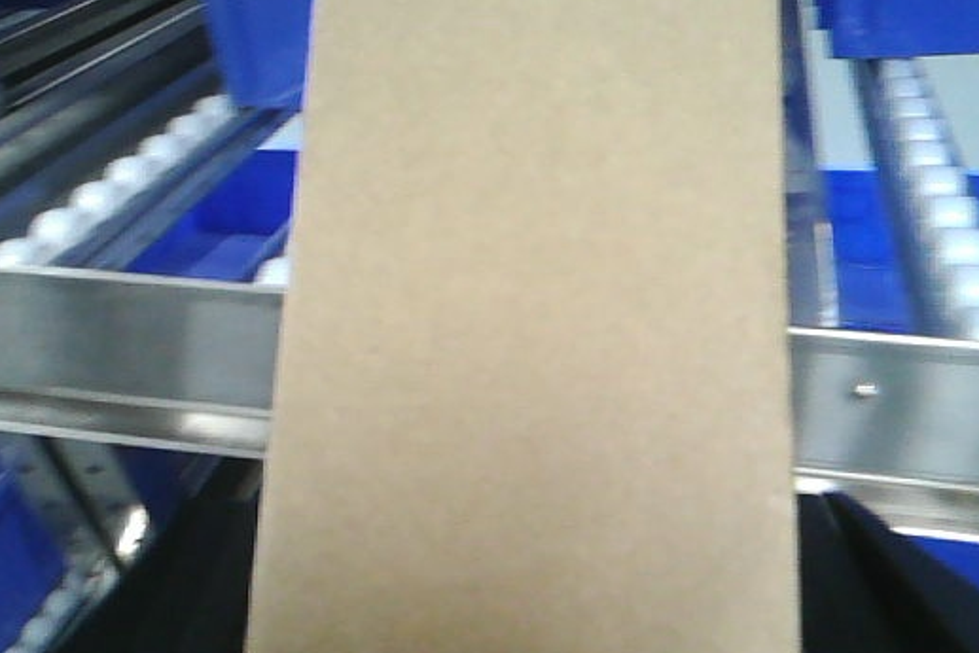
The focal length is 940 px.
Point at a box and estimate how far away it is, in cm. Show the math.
Location: (531, 258)
Edges: (283, 333), (786, 333)
Size in pixels = 786 - 283 = 503 px
Actual size ≈ 5.0 cm
Depth = focal length × actual size / size in pixels = 940 × 5.0 / 503 = 9.3 cm
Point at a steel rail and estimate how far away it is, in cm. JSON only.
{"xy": [65, 341], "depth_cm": 48.7}
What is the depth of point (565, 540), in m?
0.09
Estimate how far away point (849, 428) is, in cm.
41.0
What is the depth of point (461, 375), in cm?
9.3
